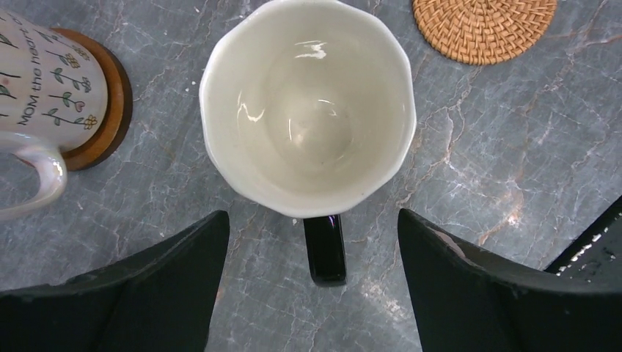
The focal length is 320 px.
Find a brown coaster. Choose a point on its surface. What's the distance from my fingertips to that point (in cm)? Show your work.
Where the fingertips would meet: pixel (311, 216), depth ≈ 14.9 cm
Brown coaster: pixel (480, 31), depth ≈ 22.4 cm
Ahead = object depth − fingertip depth = 22.4 − 14.9 = 7.5 cm
Right of the fingertips ≈ 12.0 cm
Down from the fingertips ≈ -12.3 cm
Straight-line distance = √(ahead² + right² + down²) = √(7.5² + 12.0² + (-12.3)²) = 18.7 cm
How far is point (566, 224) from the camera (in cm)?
23.1
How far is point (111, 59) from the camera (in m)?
0.238
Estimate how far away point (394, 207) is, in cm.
23.8
